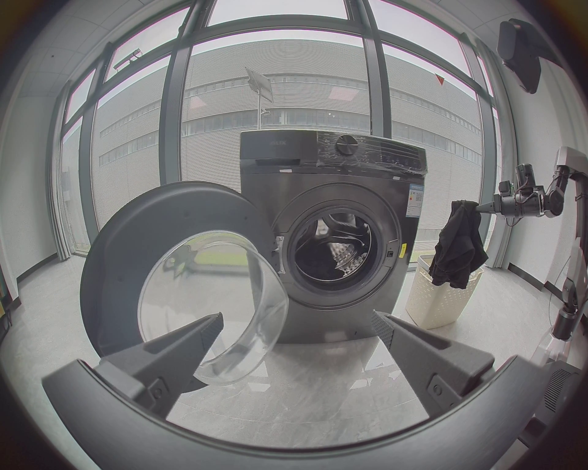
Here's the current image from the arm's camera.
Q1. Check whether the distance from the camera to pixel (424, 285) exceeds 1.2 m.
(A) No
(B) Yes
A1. (A)

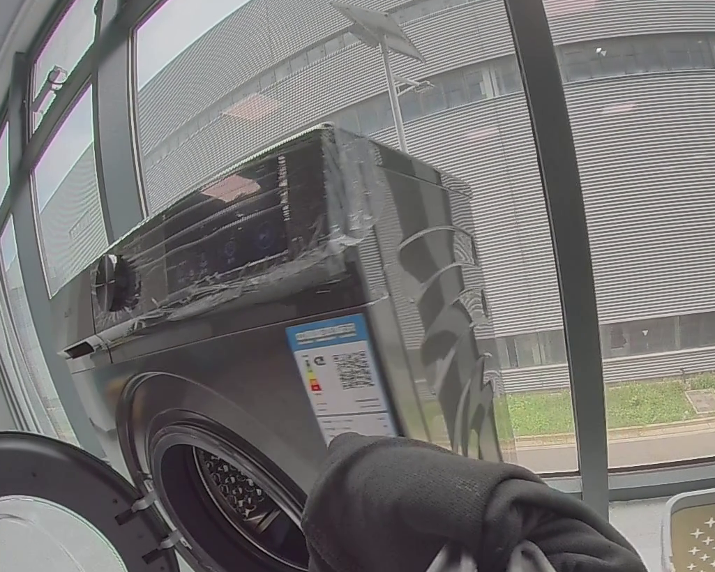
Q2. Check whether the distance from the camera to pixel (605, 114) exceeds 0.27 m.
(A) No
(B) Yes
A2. (B)

